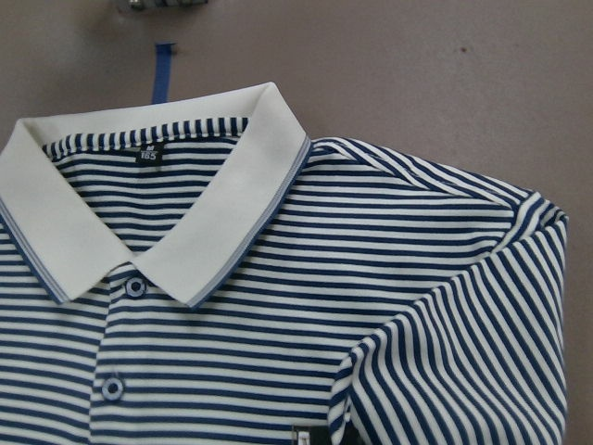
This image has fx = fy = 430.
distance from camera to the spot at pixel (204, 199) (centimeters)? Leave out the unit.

23.4

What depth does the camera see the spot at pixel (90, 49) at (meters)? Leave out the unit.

0.283

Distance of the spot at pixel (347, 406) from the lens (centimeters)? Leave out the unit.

17.7

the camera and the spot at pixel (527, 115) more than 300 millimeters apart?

No

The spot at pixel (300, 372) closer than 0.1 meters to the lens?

No

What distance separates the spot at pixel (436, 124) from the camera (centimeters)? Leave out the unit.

24.0

